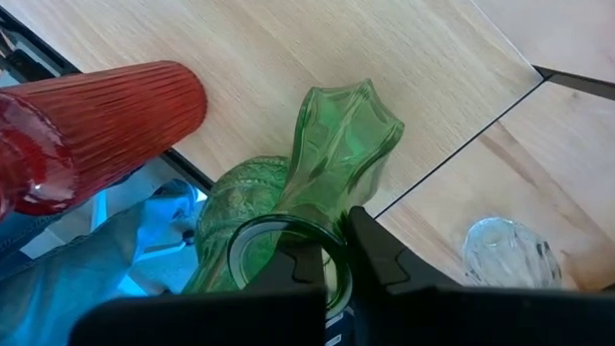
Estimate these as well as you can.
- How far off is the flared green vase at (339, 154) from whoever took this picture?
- ~0.127 m.
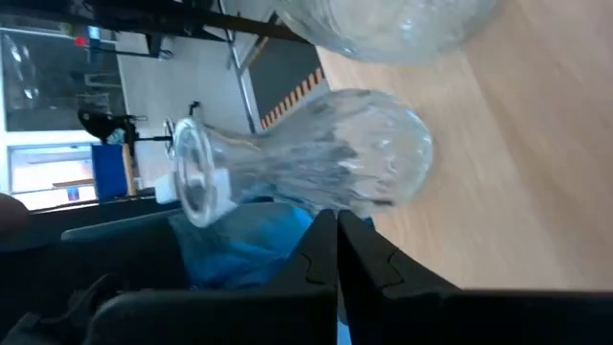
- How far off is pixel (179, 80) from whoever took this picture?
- ~3.350 m.
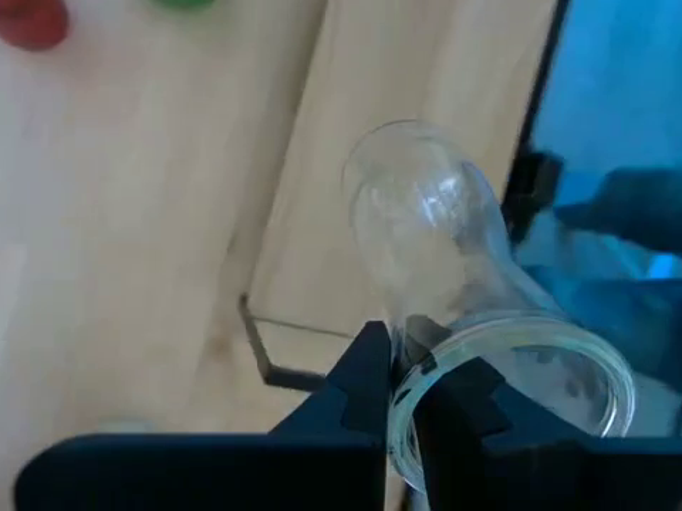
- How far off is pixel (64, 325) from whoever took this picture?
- ~0.363 m.
